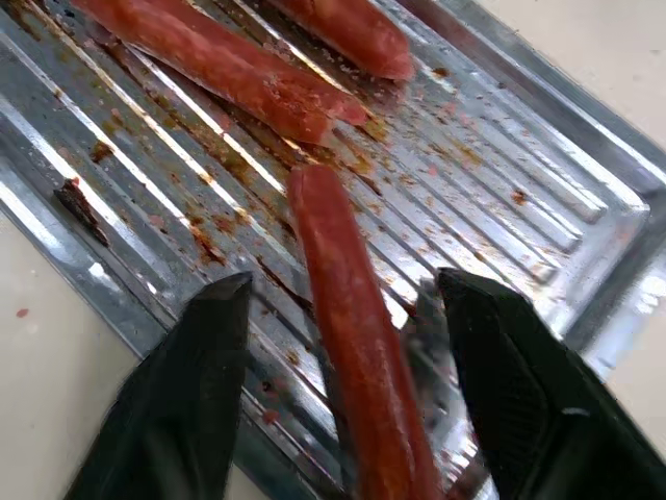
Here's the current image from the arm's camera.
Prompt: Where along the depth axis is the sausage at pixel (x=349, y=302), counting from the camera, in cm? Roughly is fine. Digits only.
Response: 9

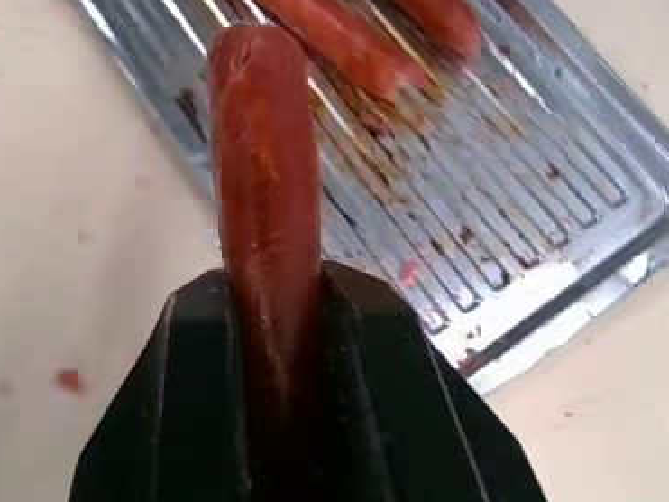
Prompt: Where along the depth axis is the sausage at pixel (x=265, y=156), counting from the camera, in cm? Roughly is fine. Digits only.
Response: 9

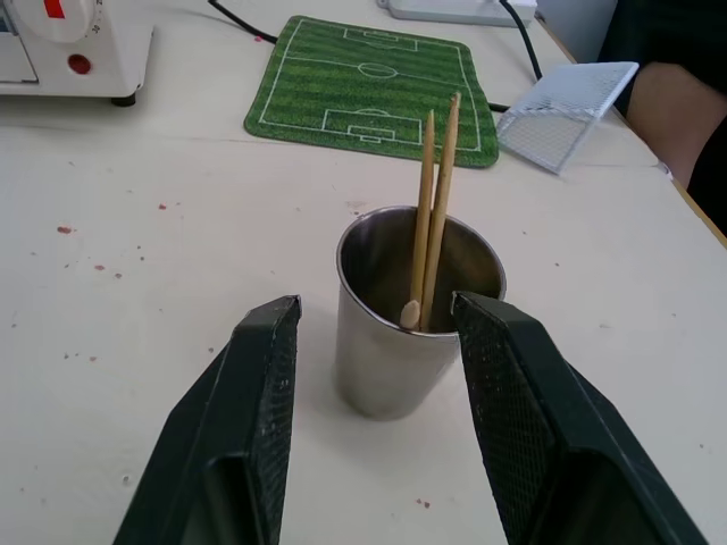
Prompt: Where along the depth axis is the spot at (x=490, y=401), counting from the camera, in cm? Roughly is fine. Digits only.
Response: 8

